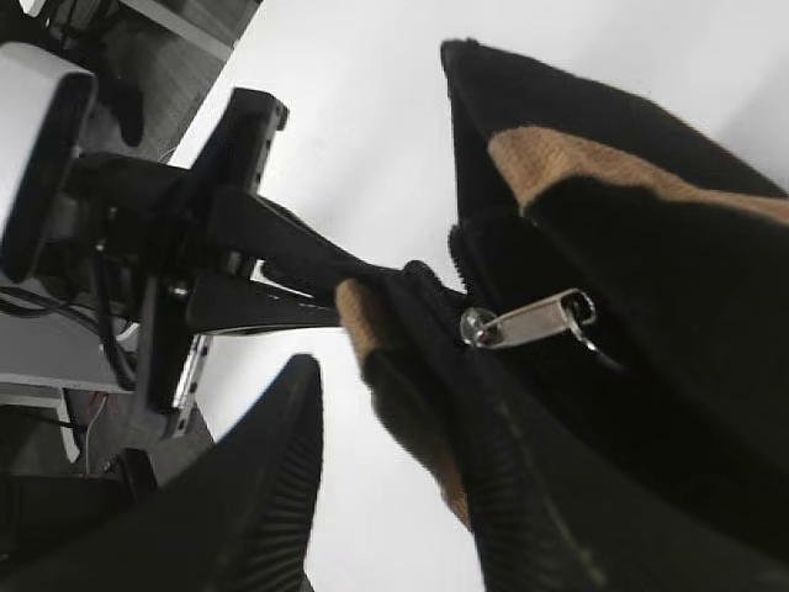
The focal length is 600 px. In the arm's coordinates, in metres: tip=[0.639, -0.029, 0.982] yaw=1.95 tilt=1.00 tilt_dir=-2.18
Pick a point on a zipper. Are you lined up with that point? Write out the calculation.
Zipper: at (524, 323)
Going straight down, the gripper lands at: (442, 409)
Offset right in the picture: about 0.021 m
Offset up in the picture: about 0.017 m
Picture right, in the arm's axes = (cos(yaw), sin(yaw)) = (cos(1.95), sin(1.95)) = (-0.370, 0.929)
Picture up, in the arm's axes = (-sin(yaw), cos(yaw)) = (-0.929, -0.370)
Move = offset right * picture right + offset up * picture up = 0.021 * (-0.370, 0.929) + 0.017 * (-0.929, -0.370) = (-0.024, 0.013) m
Goal = tip + move = (0.639, -0.029) + (-0.024, 0.013) = (0.615, -0.016) m
Distance to move = sqrt((-0.024)^2 + 0.013^2) = 0.027 m
Lined up (within 0.02 m)? 0.027 >= 0.02, so no
